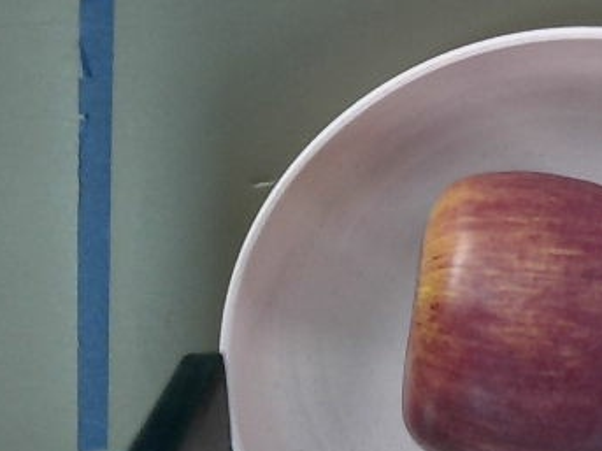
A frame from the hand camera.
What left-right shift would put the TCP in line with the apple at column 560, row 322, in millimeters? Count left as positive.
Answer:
-19
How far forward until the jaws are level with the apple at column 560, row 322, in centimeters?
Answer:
1.6
